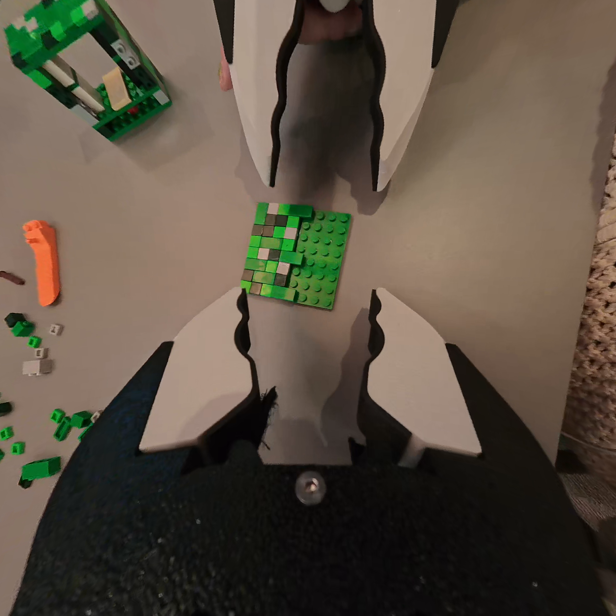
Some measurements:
Could you check if the surface at x=135, y=499 is closer to the camera than 5 inches? Return a boolean.
=> True
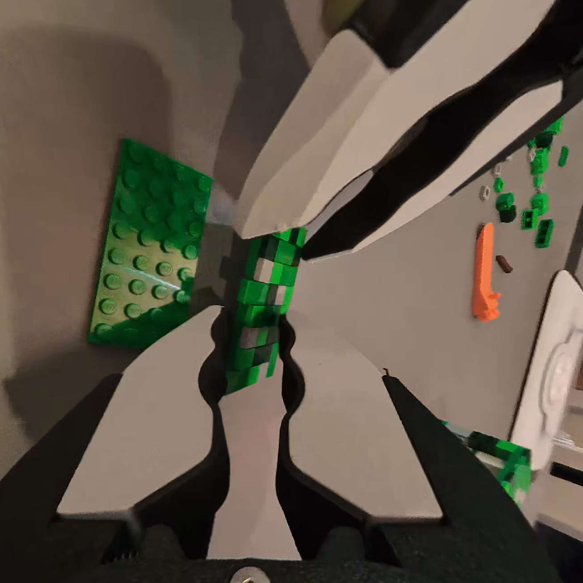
Could you check if the surface at x=523, y=77 is closer to the camera than 3 inches? Return a boolean.
=> False
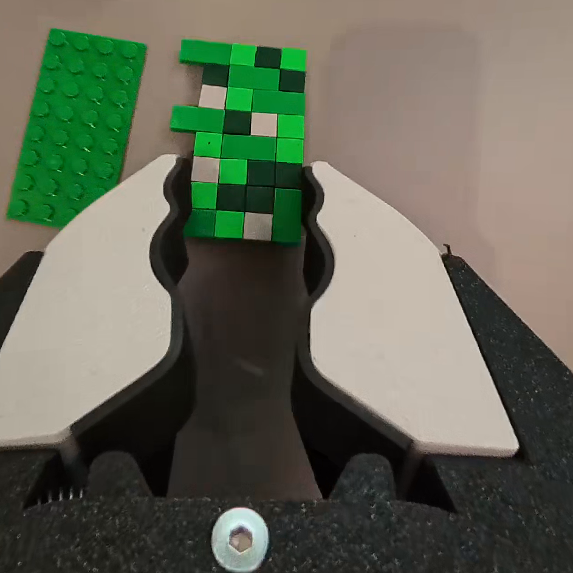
Could you check if the surface at x=140, y=41 is closer to the camera than 3.8 inches? Return a boolean.
=> False
